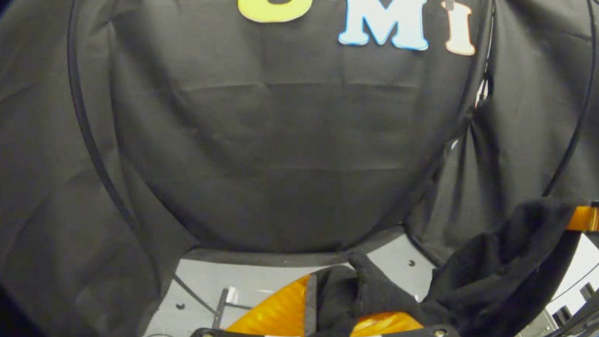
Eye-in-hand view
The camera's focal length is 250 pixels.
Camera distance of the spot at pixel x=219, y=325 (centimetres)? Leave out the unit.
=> 85.4
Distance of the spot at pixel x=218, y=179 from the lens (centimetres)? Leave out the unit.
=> 93.9
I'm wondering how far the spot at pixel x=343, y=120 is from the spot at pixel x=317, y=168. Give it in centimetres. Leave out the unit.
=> 23.1
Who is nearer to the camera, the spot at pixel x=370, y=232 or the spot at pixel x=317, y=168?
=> spot at pixel x=317, y=168
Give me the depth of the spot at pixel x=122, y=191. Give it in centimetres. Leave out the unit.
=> 77.5
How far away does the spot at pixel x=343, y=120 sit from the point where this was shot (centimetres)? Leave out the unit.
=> 84.9
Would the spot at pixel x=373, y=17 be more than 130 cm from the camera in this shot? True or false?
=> False.
